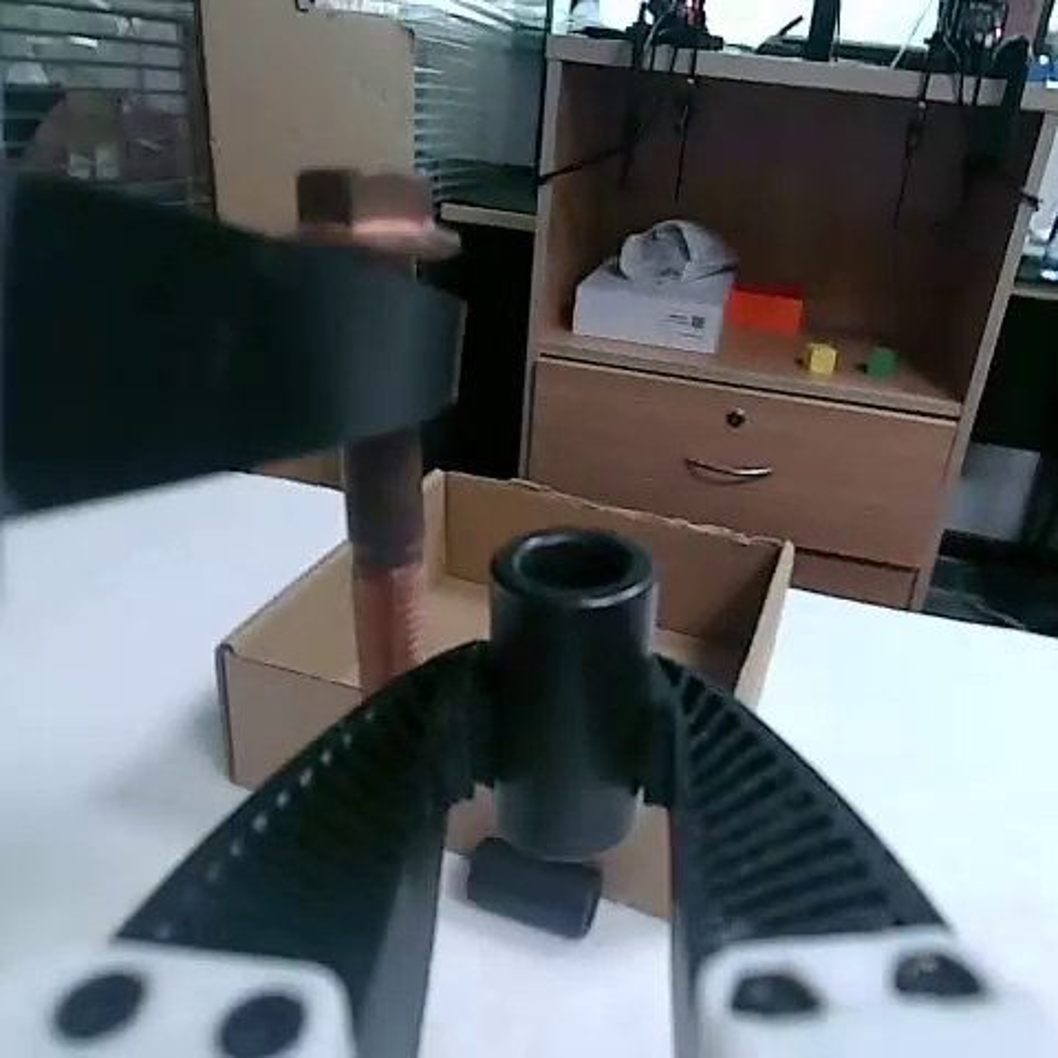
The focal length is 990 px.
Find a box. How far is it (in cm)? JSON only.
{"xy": [285, 673], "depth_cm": 32.8}
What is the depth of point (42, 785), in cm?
35.2
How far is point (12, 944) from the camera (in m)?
0.289
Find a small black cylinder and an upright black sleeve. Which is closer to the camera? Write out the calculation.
Small black cylinder: pixel (532, 891), depth ≈ 30.8 cm
Upright black sleeve: pixel (571, 682), depth ≈ 12.1 cm
Depths: 12.1 < 30.8
Closer to the camera: upright black sleeve
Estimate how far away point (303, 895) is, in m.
0.087
